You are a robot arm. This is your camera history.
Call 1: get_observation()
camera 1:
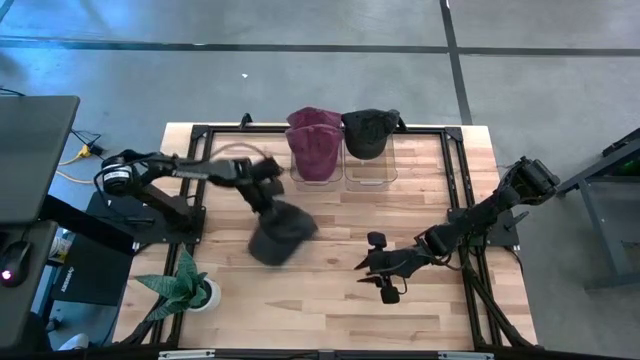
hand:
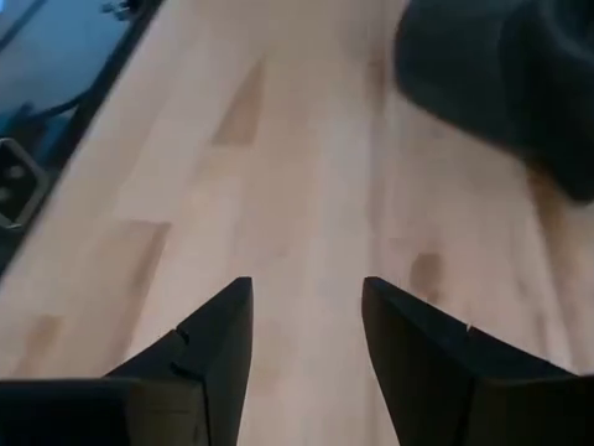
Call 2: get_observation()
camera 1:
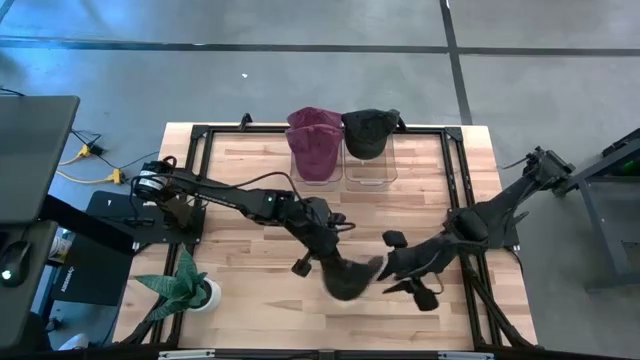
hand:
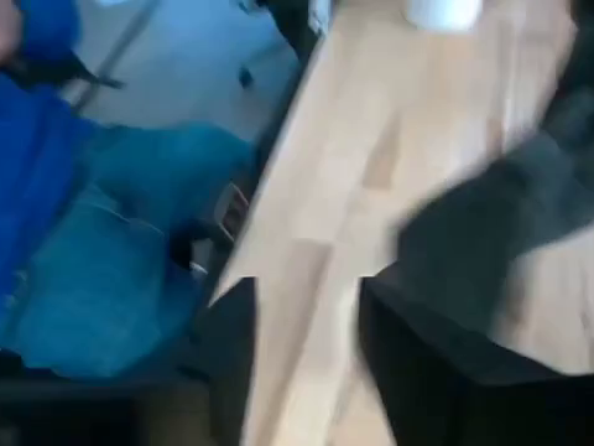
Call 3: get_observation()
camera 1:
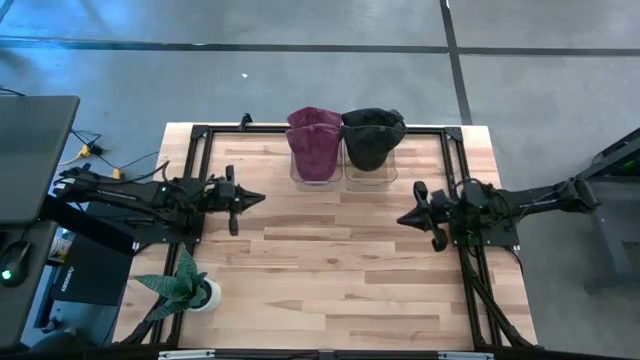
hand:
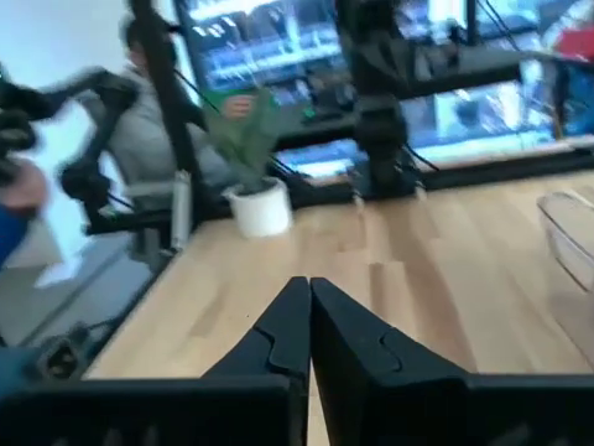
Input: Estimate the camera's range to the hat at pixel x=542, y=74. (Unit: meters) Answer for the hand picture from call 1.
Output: 0.249 meters
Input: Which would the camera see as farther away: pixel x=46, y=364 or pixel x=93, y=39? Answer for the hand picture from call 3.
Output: pixel x=93, y=39
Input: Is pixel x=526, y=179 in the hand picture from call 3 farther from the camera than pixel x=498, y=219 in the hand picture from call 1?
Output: yep
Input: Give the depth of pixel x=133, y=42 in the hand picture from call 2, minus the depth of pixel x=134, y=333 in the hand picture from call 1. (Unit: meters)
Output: 1.881 meters
